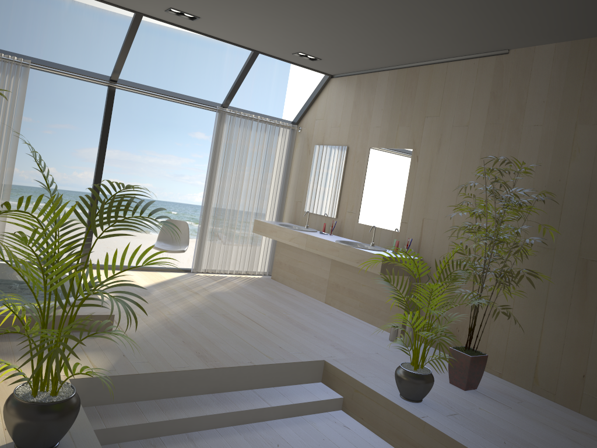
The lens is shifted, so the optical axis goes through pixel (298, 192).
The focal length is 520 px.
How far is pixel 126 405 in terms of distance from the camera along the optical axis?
308 centimetres

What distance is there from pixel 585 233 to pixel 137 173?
14060 mm

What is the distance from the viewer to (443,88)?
16.7ft

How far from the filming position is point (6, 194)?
519cm

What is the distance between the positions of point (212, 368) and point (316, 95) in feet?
13.9

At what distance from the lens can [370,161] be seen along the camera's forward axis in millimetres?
5820

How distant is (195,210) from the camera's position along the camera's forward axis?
16617mm

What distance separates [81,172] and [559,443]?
14.7 metres

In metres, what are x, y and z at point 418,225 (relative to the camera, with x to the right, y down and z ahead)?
(1.19, 0.32, 5.12)

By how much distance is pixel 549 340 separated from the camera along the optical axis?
3919 millimetres

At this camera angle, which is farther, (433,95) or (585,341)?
(433,95)

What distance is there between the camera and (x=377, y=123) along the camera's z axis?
580 cm

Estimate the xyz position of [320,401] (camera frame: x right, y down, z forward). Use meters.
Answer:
(0.15, 1.46, 3.60)

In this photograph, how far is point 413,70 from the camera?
5443mm

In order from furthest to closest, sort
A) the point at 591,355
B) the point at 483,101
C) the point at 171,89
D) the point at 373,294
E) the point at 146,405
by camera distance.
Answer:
the point at 171,89, the point at 373,294, the point at 483,101, the point at 591,355, the point at 146,405

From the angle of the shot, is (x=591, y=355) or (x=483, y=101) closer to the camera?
(x=591, y=355)

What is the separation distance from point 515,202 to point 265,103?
13898 mm

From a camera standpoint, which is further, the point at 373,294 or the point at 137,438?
the point at 373,294

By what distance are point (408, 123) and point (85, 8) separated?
1285 centimetres

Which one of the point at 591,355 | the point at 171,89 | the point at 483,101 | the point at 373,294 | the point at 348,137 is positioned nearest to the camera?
the point at 591,355

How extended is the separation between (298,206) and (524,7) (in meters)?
3.92

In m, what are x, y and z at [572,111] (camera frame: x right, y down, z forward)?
(2.12, -0.63, 3.99)

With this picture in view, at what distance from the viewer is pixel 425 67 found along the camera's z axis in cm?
531
